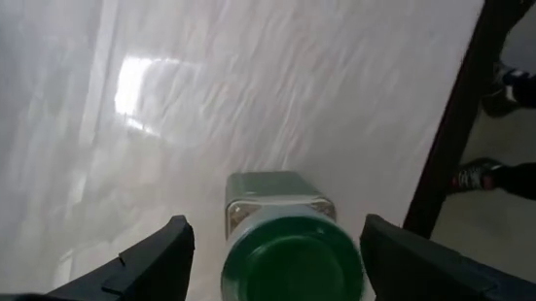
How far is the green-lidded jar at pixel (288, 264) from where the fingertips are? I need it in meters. 0.018
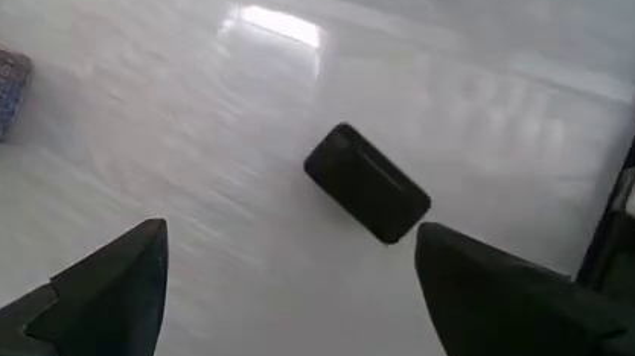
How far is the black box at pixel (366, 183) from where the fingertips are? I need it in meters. 0.128
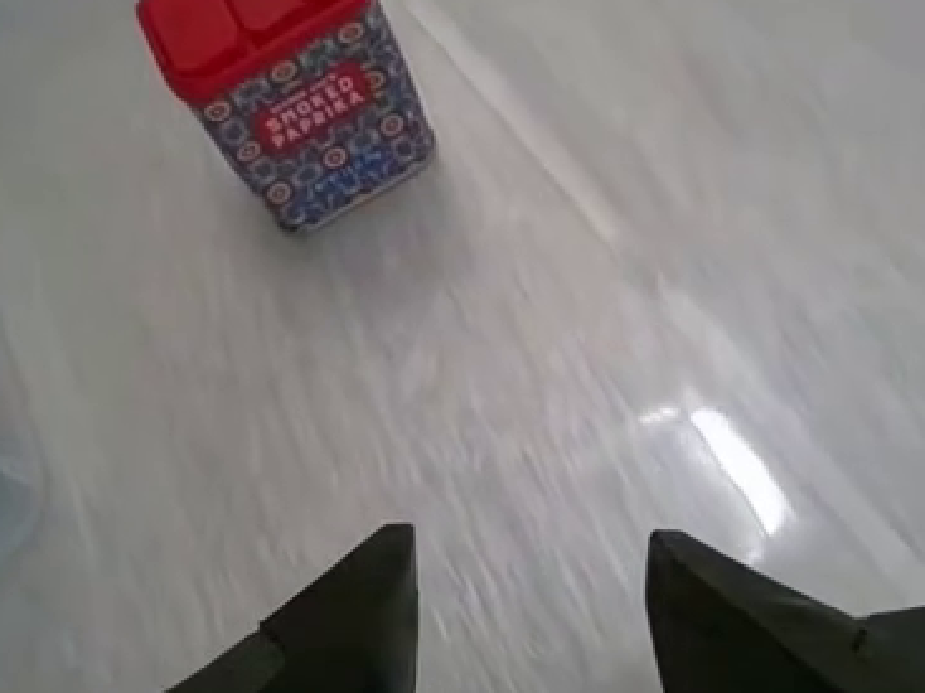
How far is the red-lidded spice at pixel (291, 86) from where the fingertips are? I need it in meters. 0.188
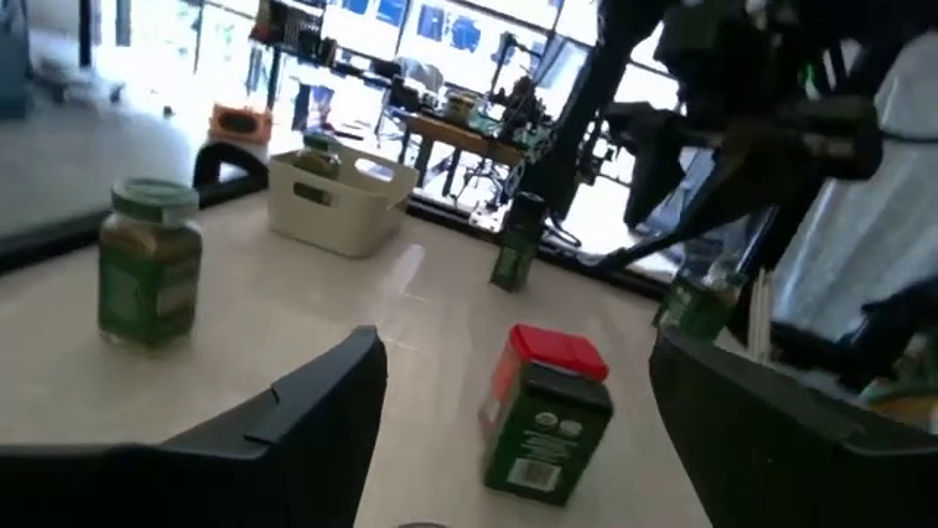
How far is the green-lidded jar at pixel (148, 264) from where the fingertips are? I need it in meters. 0.319
